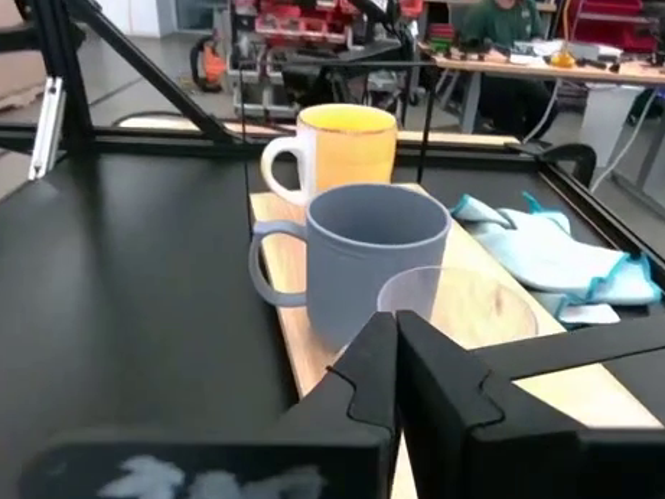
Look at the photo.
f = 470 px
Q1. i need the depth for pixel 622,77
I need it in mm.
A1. Roughly 2042 mm from the viewpoint.

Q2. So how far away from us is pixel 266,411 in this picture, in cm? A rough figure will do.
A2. I'd say 32 cm.

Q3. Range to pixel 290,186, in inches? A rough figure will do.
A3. Approximately 25 in.

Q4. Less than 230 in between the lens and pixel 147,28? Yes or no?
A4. yes

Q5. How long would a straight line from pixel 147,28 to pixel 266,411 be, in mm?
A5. Roughly 5116 mm in a straight line.

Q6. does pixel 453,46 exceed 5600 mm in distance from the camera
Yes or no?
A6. no

